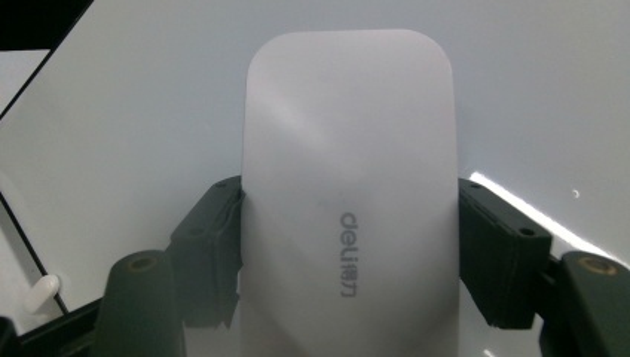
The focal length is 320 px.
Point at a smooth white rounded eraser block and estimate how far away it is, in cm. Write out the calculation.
Pixel: (351, 268)
Opposite edges: (247, 193), (456, 193)
Span in pixels = 456 - 247 = 209 px
True span ≈ 5.6 cm
Depth = focal length * true span / span in pixels = 320 * 5.6 / 209 = 8.6 cm
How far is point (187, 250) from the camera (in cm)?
7.0
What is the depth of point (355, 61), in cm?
9.0
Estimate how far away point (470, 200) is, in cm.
8.4
